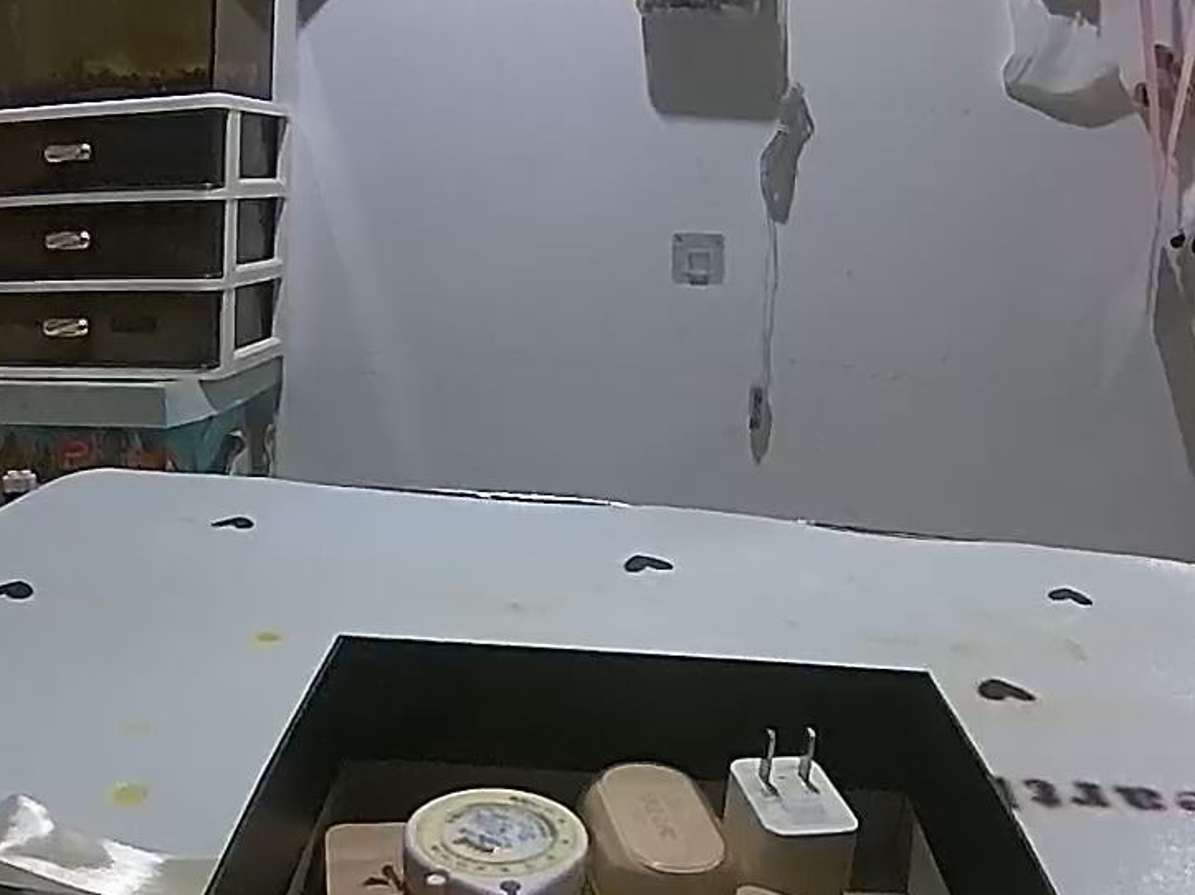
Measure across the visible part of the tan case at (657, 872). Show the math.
Real size ≈ 3.6 cm
Endpoints: (593, 882), (728, 863)
Size in the image = √((728 − 593)² + (882 − 863)²) = 136 px
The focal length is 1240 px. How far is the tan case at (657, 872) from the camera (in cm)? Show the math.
Distance = focal length × real size ÷ size in the image = 1240 × 3.6 ÷ 136 = 32.8 cm
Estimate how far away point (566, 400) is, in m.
1.320
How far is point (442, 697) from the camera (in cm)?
39.1
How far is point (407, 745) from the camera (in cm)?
39.7
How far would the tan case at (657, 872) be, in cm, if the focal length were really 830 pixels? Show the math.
Distance = focal length × real size ÷ size in the image = 830 × 3.6 ÷ 136 = 22.0 cm
